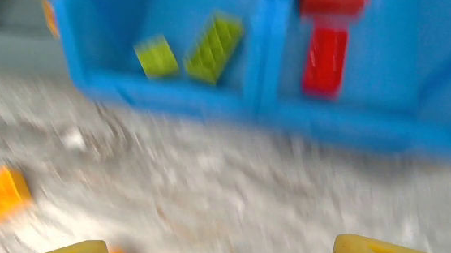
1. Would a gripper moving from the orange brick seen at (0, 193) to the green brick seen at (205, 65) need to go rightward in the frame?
Yes
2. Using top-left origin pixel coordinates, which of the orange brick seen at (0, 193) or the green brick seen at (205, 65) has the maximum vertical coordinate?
The orange brick
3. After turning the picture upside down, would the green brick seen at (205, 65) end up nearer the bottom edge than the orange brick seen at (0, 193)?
Yes
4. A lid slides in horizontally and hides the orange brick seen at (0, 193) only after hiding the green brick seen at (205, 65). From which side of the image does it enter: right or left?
Right
